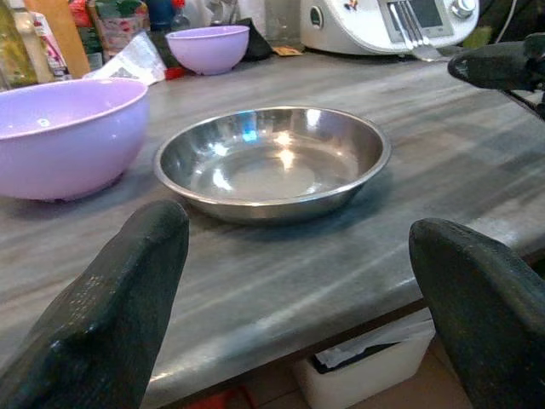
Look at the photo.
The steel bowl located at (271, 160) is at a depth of 279 millimetres.
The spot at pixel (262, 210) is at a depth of 184 millimetres.
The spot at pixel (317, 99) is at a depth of 430 millimetres.
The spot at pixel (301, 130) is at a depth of 293 millimetres.
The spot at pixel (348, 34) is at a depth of 549 millimetres.
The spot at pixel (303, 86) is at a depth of 488 millimetres.
